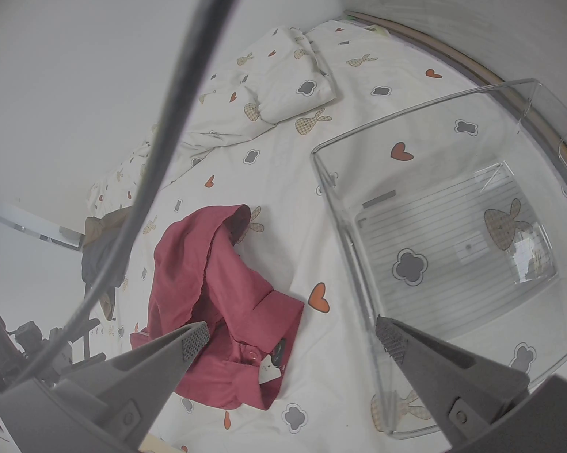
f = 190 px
Between point <166, 216> and point <240, 302>, what's the distance, in cm? Just the number.
Answer:
47.6
How far off is point <166, 216> from whoever took this picture, in cm? Just the number.
Answer:
56.2
For point <448, 218> and point <449, 302>, whose distance to the camera is larger?
Answer:
point <448, 218>
